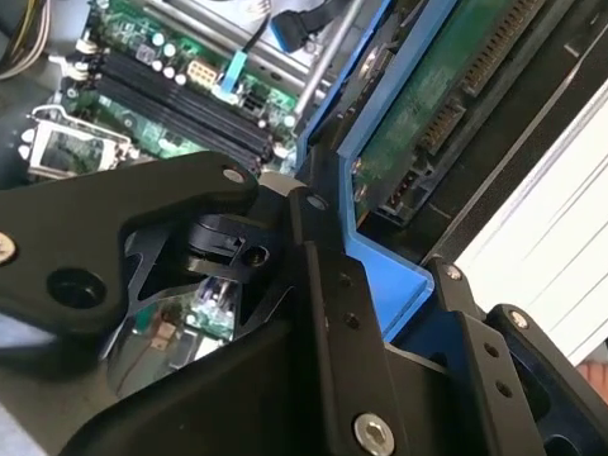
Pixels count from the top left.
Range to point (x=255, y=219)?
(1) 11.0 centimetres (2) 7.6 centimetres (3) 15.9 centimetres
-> (1) 11.0 centimetres
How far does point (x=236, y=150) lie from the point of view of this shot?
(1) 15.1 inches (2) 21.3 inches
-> (1) 15.1 inches
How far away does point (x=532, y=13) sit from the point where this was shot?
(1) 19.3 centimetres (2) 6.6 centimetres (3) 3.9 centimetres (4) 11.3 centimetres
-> (4) 11.3 centimetres
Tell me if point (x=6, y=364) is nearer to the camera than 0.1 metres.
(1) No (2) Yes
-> (2) Yes
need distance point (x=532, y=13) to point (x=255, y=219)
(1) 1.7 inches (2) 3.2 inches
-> (2) 3.2 inches
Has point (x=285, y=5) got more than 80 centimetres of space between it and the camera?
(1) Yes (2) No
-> (2) No
